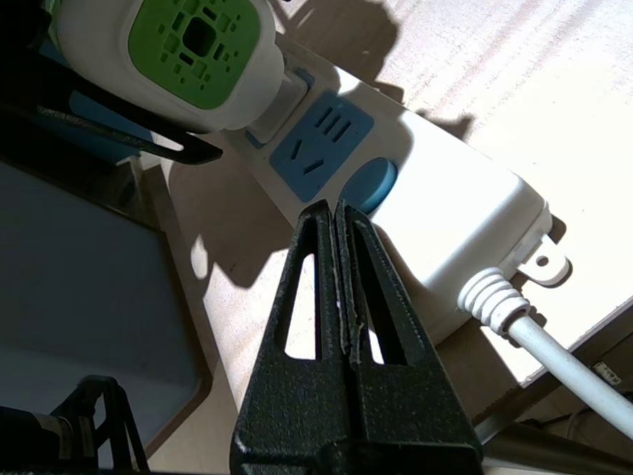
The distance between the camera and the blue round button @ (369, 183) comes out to 13.7 centimeters.
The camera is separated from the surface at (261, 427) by 7.0 centimeters.
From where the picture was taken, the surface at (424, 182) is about 12.8 centimeters away.
